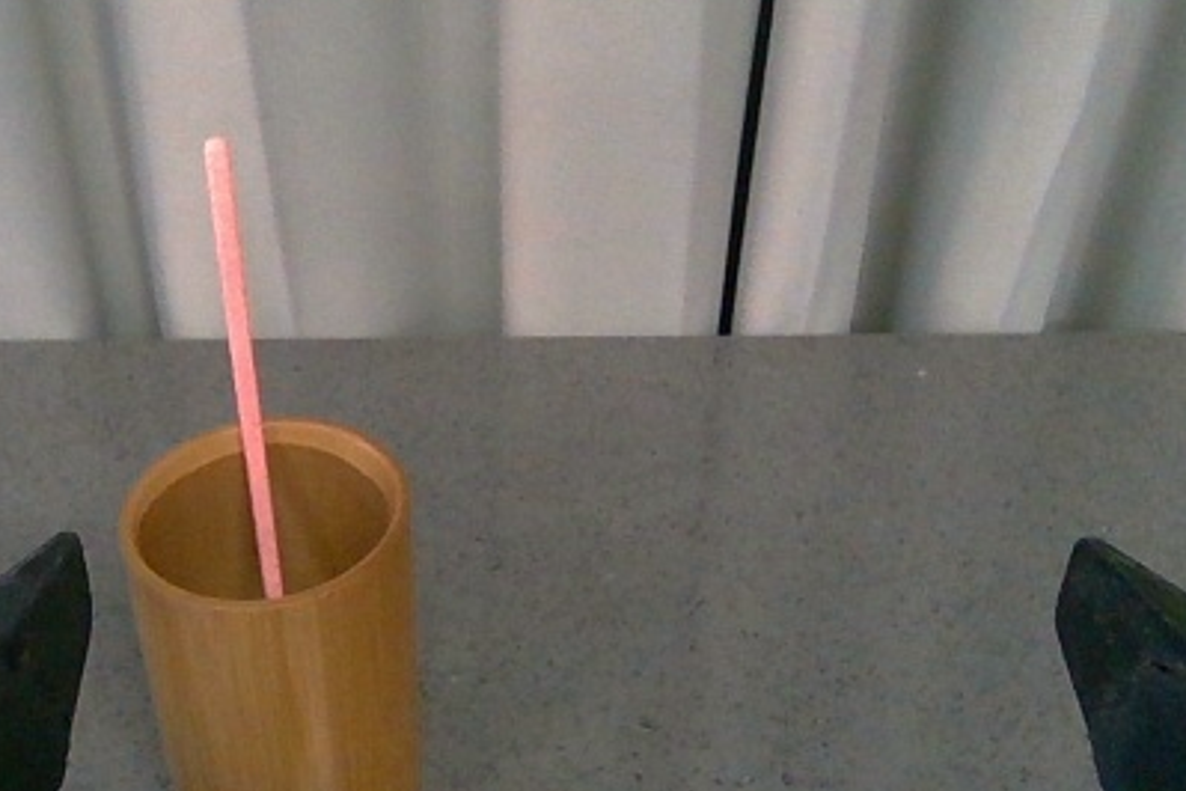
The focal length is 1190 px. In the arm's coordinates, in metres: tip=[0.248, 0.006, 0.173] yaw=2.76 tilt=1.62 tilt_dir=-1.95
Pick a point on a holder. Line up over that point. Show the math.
Holder: at (274, 676)
Going straight down, the gripper lands: below the image
Error right in the image ≈ -0.059 m
Error up in the image ≈ 0.153 m
Image right, in the arm's axes = (cos(yaw), sin(yaw)) = (cos(2.76), sin(2.76)) = (-0.928, 0.372)
Image up, in the arm's axes = (-sin(yaw), cos(yaw)) = (-0.372, -0.928)
Move = error right · image right + error up · image up = -0.059 · (-0.928, 0.372) + 0.153 · (-0.372, -0.928) = (-0.002, -0.164) m
New position = tip + move = (0.248, 0.006) + (-0.002, -0.164) = (0.246, -0.158) m
Distance to move = √((-0.002)² + (-0.164)²) = 0.164 m
Lined up before moving (within 0.02 m)? 0.164 ≥ 0.02, so no
